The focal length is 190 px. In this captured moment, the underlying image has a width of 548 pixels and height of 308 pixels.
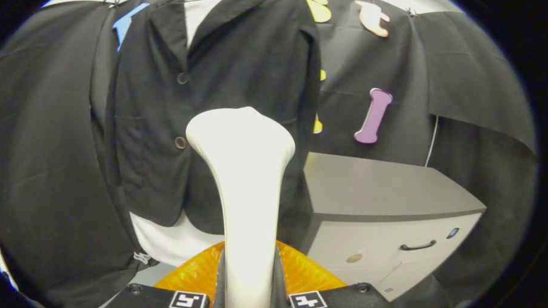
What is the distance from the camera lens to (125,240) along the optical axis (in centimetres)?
89.4

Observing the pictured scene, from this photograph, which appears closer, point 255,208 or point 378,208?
point 255,208

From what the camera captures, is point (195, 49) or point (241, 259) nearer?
point (241, 259)

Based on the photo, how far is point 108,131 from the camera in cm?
29.0

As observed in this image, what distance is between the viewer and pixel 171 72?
0.28 meters

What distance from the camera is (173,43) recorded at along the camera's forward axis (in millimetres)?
265

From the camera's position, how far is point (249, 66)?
287 millimetres

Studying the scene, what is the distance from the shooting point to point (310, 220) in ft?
0.86

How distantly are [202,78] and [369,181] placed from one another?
0.40m

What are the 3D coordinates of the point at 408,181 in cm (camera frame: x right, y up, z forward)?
(35.0, -7.0, 40.6)

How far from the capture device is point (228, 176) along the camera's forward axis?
0.422 ft

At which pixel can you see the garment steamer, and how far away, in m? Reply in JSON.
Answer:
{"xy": [242, 186], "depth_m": 0.125}

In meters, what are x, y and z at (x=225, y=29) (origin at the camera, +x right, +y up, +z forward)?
(-0.074, 0.253, 0.263)

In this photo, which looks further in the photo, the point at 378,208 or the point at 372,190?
the point at 372,190

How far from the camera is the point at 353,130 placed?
82.3 centimetres

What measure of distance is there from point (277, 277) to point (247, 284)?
2.1 centimetres

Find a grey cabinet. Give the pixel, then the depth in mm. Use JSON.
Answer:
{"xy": [386, 186], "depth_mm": 362}

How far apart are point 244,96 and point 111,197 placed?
3.658 feet

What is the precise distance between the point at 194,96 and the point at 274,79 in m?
0.13

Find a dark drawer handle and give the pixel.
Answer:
(417, 245)

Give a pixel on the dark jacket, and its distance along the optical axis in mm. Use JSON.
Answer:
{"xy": [223, 85], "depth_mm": 291}

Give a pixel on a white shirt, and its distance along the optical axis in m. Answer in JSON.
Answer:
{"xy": [173, 241], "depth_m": 0.335}
